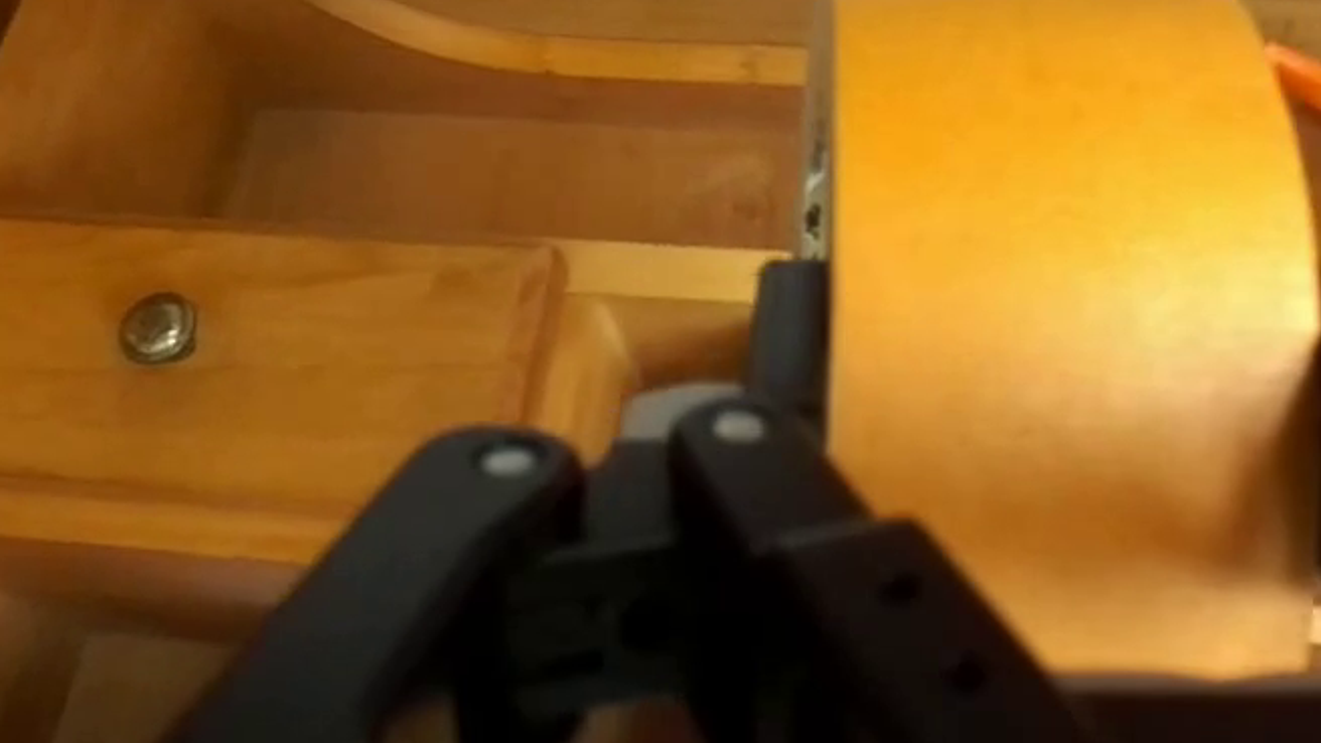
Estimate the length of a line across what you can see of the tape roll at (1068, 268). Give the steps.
Real size ≈ 4.8 cm
Opposite edges: (830, 317), (1317, 317)
Size in pixels = 1317 − 830 = 487 px
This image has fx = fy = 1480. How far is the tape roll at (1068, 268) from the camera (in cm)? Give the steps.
Distance from the camera = focal length × real size ÷ size in pixels = 1480 × 4.8 ÷ 487 = 14.6 cm
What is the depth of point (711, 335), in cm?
45.2
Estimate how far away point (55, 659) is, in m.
0.532
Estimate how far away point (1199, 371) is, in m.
0.143
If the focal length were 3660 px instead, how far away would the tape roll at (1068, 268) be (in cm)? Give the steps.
Distance from the camera = focal length × real size ÷ size in pixels = 3660 × 4.8 ÷ 487 = 36.1 cm
